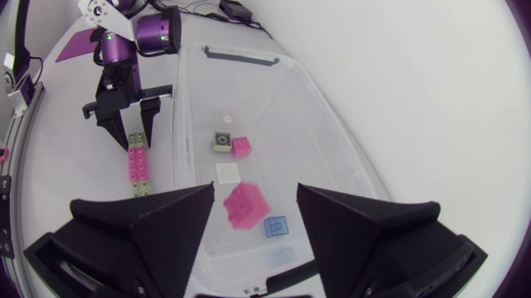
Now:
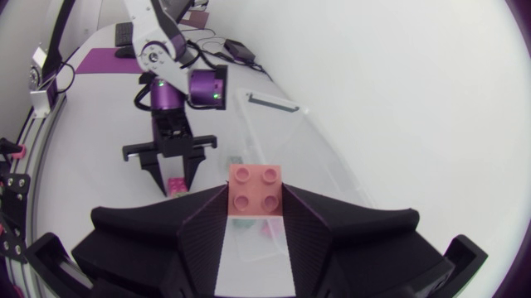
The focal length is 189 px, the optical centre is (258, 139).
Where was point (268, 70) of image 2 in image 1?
[267, 27]
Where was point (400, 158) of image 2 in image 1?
[418, 128]
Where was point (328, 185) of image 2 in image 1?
[318, 164]
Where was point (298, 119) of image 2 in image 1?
[281, 74]
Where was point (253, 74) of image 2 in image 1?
[249, 32]
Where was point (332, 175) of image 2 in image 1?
[322, 151]
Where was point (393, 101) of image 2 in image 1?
[410, 58]
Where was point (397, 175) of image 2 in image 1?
[414, 148]
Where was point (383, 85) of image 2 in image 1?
[397, 39]
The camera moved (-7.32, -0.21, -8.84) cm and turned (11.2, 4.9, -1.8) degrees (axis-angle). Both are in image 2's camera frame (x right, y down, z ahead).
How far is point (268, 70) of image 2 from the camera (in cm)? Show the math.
Same point in image 1: (267, 27)
Lens distortion: too large to triangulate
Depth by eye ≈ 100.3 cm
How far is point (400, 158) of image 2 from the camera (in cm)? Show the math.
Same point in image 1: (418, 128)
Lens distortion: too large to triangulate
Depth by eye ≈ 47.9 cm
